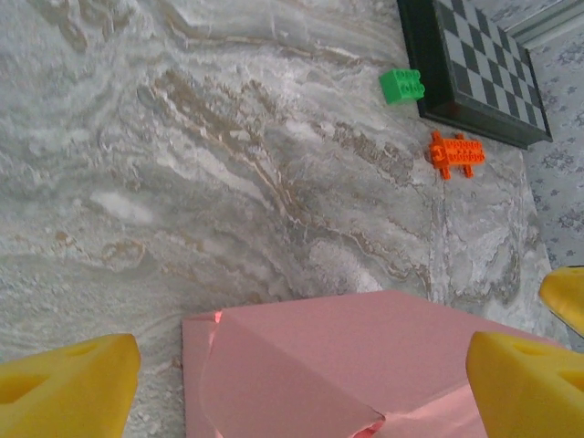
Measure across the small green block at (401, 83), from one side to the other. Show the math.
Physical span: about 3.3 cm
Edges: (399, 69), (405, 101)
Span in pixels = sqrt((405 - 399)^2 + (101 - 69)^2) = 33 px
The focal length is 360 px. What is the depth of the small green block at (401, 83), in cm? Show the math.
Depth = focal length * physical span / span in pixels = 360 * 3.3 / 33 = 36.0 cm
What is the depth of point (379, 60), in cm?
39.4
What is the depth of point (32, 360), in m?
0.075
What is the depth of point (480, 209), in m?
0.482
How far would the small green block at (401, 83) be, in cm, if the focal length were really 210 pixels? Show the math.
Depth = focal length * physical span / span in pixels = 210 * 3.3 / 33 = 21.0 cm
